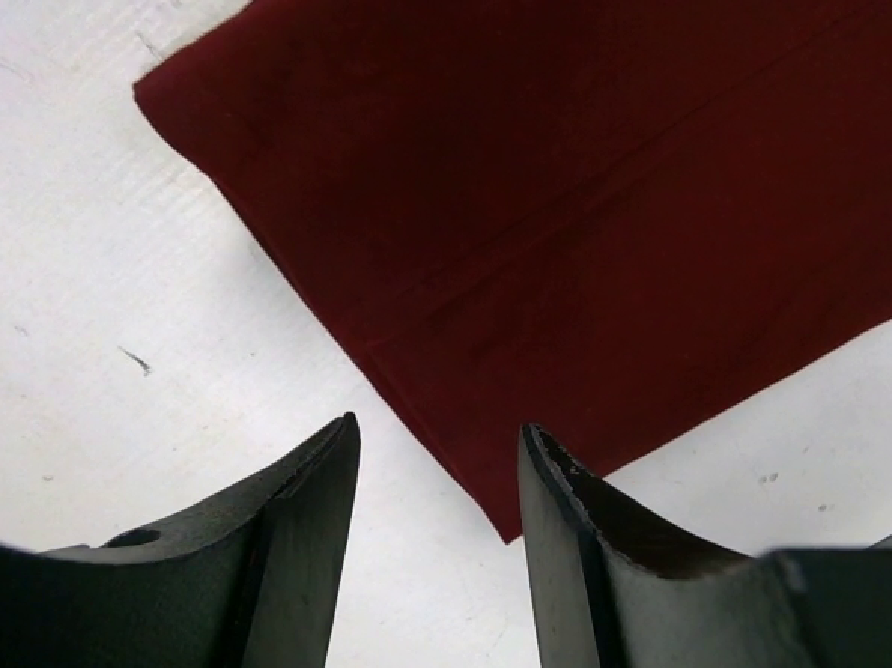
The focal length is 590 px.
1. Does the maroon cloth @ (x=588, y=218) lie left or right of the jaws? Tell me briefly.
Hmm, right.
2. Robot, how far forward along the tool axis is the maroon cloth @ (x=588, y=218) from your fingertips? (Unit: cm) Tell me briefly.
About 9.5 centimetres along the axis.
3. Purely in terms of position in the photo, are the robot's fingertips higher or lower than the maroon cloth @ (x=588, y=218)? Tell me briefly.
In the photo, the robot's fingertips appear lower than the maroon cloth @ (x=588, y=218).
